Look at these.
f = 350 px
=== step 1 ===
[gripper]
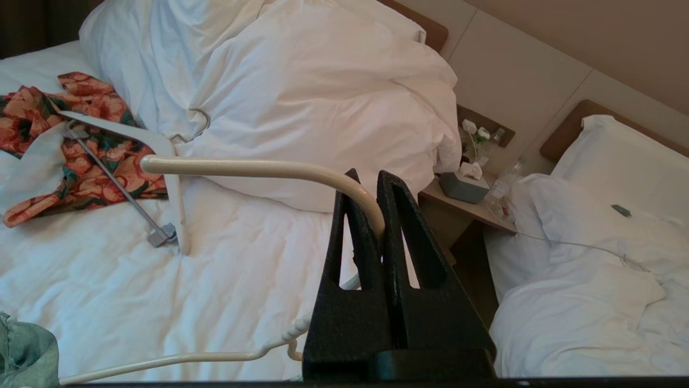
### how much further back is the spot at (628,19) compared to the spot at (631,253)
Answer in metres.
approximately 0.22 metres

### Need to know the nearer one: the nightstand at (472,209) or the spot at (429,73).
the spot at (429,73)

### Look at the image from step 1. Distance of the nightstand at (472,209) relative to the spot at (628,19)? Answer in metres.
approximately 0.94 metres

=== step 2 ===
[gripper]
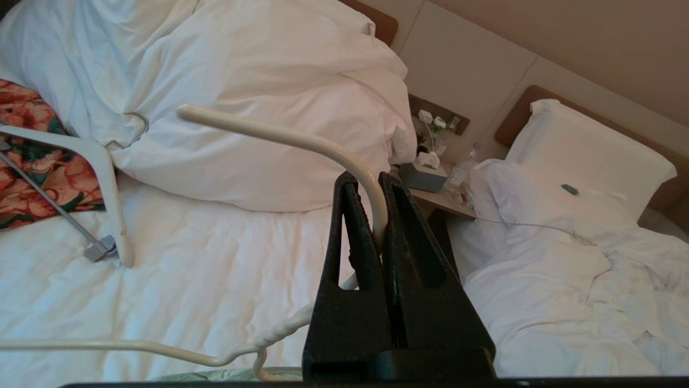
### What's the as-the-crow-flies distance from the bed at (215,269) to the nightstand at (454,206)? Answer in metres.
approximately 1.03 metres

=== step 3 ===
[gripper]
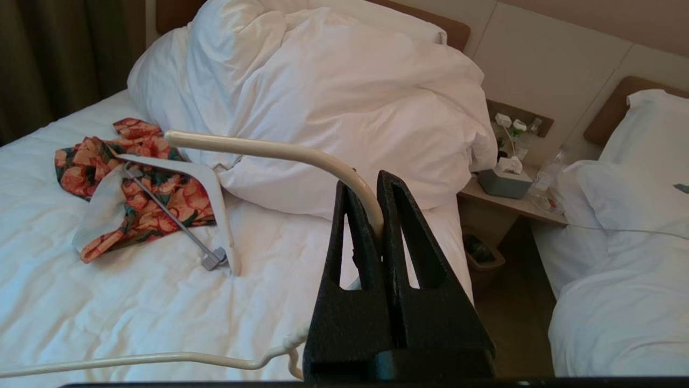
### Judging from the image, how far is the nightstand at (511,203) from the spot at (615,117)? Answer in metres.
approximately 0.64 metres

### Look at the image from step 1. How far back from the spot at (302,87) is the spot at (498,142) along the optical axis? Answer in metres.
approximately 0.86 metres

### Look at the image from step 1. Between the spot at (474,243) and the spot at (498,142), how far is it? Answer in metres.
approximately 0.49 metres

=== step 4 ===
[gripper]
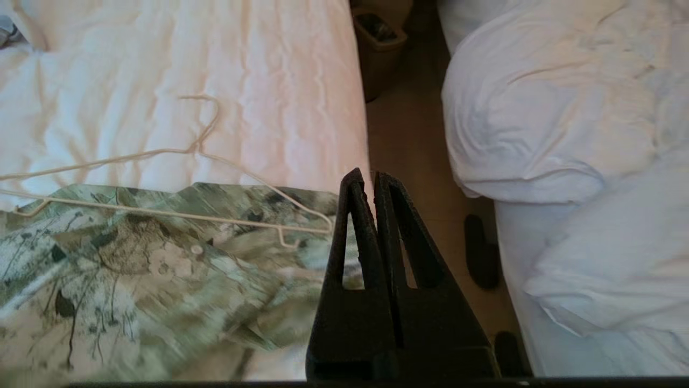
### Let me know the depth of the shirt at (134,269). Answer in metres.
approximately 0.32 metres

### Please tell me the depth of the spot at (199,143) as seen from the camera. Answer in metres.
approximately 0.51 metres

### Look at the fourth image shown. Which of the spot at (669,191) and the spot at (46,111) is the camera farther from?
the spot at (669,191)

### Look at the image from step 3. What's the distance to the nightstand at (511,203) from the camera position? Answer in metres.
approximately 1.34 metres

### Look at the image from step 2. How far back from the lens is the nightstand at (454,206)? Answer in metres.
approximately 1.43 metres

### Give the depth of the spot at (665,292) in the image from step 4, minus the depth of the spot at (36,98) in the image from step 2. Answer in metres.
-0.25 metres

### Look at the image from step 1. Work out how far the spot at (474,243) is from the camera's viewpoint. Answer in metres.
approximately 1.62 metres

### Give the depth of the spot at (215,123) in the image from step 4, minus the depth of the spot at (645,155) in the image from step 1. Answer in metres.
-0.89 metres

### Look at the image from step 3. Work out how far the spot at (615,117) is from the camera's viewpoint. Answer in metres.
approximately 1.47 metres

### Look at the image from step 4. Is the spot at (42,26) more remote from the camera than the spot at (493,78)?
no

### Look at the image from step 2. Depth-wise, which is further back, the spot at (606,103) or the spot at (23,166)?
the spot at (606,103)

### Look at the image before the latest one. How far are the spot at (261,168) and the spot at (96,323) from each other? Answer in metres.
approximately 0.42 metres

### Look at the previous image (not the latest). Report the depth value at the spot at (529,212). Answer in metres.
approximately 1.32 metres

